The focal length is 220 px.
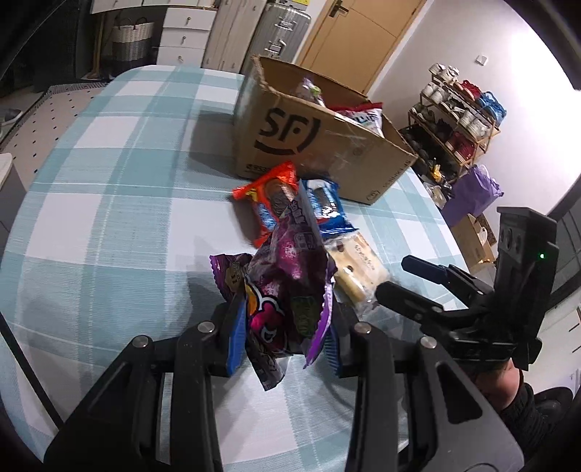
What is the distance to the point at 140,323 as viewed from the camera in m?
0.12

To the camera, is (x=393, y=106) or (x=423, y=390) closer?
(x=423, y=390)

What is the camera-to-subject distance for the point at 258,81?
175 millimetres

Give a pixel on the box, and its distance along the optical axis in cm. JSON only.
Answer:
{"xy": [312, 145], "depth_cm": 20.6}

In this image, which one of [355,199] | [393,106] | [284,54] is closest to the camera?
[355,199]

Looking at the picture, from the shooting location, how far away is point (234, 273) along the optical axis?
122 millimetres

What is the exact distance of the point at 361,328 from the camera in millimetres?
78

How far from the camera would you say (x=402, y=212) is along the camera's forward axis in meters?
0.33

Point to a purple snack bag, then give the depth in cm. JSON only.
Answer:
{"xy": [287, 279], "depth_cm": 9.6}

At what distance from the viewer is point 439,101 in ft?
3.73

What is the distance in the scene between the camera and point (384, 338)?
0.229 feet

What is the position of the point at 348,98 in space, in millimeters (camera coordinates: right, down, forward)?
(101, -205, 305)

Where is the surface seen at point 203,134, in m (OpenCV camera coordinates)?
(-0.104, -0.119, 0.257)

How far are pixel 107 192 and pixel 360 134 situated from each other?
0.828 ft

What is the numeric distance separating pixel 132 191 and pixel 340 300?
0.22 meters

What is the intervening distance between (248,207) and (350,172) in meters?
0.12

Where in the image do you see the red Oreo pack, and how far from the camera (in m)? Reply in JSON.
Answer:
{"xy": [269, 199], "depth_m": 0.189}

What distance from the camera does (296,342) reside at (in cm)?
9.3

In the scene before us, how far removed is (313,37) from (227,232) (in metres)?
2.25

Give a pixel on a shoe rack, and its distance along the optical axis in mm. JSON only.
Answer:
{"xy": [458, 123], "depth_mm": 1061}

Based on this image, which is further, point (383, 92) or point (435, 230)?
point (383, 92)
